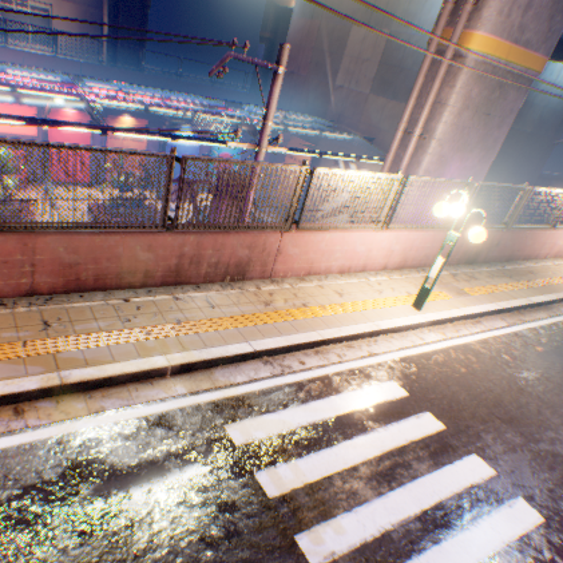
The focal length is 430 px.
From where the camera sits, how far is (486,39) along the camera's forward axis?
1108cm

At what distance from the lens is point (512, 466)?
237 inches

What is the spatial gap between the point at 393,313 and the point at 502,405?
249 cm

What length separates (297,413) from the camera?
18.8 feet

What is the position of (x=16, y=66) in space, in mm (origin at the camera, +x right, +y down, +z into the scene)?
(-14421, -11532, 23025)

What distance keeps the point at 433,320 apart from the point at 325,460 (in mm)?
4849

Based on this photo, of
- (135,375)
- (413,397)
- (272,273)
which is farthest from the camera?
(272,273)

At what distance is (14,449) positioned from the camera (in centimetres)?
404

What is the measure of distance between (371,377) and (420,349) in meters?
1.71

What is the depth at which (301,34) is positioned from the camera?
99.6 ft

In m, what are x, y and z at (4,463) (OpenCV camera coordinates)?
(-2.80, 1.84, 3.88)

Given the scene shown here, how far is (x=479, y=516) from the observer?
5.05 metres

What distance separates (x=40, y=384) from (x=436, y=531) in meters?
4.80

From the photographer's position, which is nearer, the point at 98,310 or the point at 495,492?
the point at 495,492

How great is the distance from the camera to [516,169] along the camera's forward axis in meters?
33.0

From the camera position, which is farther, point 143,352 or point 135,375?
point 143,352

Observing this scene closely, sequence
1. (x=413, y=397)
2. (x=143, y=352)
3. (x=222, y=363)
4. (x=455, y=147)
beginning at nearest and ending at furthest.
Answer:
(x=143, y=352) < (x=222, y=363) < (x=413, y=397) < (x=455, y=147)

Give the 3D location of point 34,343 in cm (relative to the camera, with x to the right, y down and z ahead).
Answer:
(-325, 81, 522)

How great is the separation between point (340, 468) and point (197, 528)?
6.39 ft

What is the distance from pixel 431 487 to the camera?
524 centimetres

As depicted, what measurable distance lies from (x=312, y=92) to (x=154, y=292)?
26.1 metres

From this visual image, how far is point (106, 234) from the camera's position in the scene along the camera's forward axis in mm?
6280

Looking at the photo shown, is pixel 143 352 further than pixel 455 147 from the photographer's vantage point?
No
